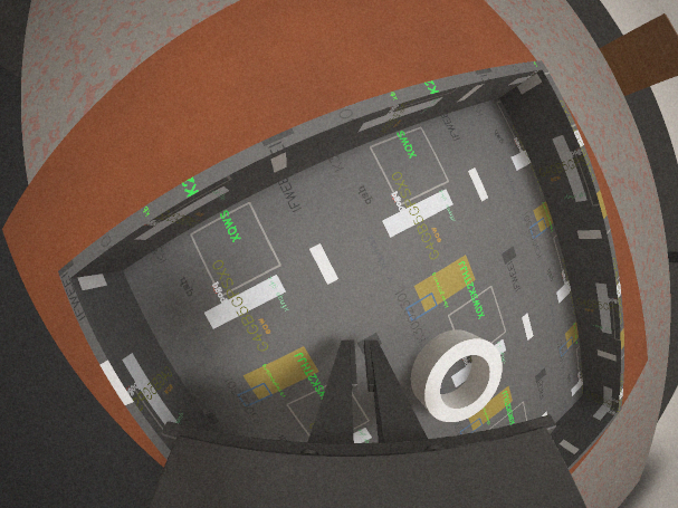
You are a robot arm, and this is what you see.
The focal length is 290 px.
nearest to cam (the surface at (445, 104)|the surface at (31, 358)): the surface at (445, 104)
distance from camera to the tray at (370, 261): 14.3 centimetres
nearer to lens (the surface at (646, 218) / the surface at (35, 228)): the surface at (35, 228)
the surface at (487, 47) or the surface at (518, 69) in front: the surface at (518, 69)
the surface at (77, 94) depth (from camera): 11.5 centimetres
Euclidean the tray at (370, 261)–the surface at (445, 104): 8.9 centimetres
